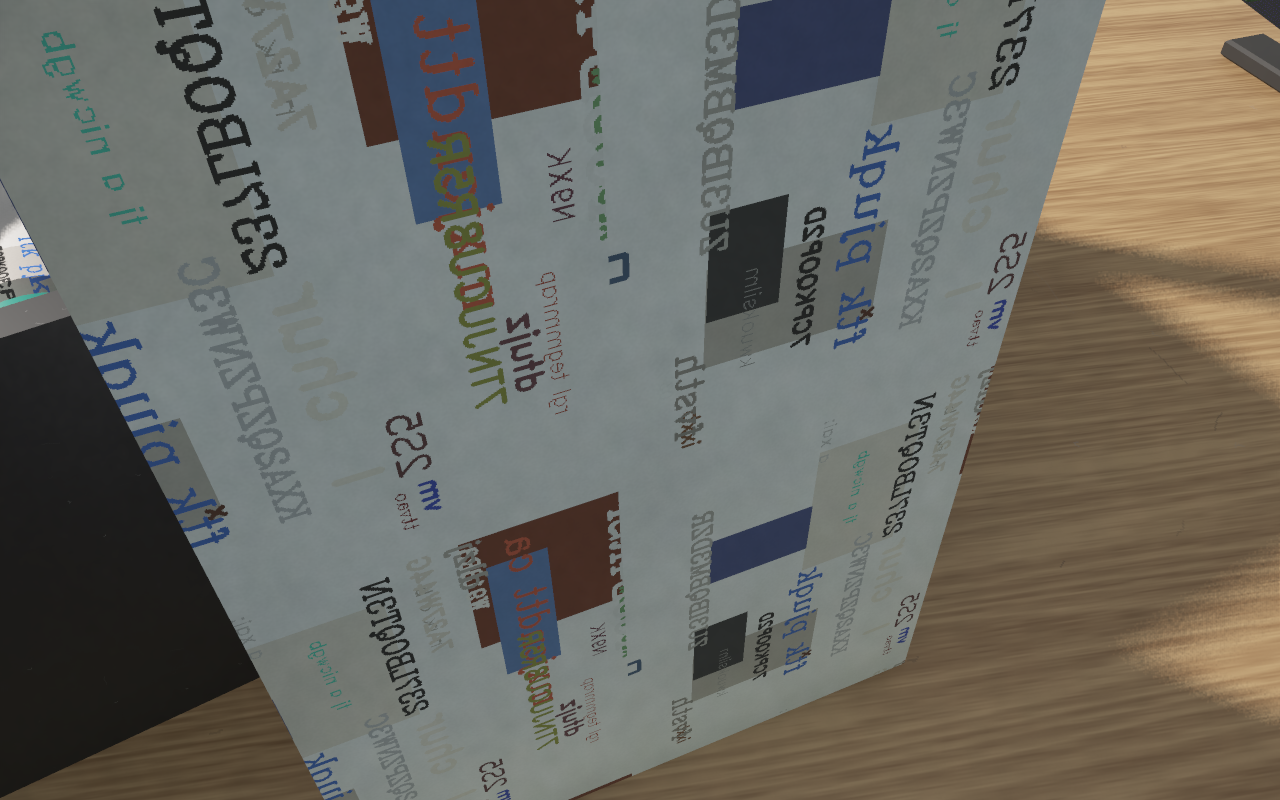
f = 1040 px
Of the surface at (544, 217) and the surface at (1023, 140), which lies nearer to the camera?
the surface at (544, 217)
I need the depth offset of the surface at (804, 750) relative to the surface at (453, 199), please.
7.0 in
How far does the camera sit from the surface at (299, 677)?
9.5 in
Is the surface at (144, 655) nearer to the camera than the surface at (1044, 346), or the other way round?
the surface at (144, 655)
Now find how far the surface at (453, 199) is from the surface at (299, 677).
5.0 in
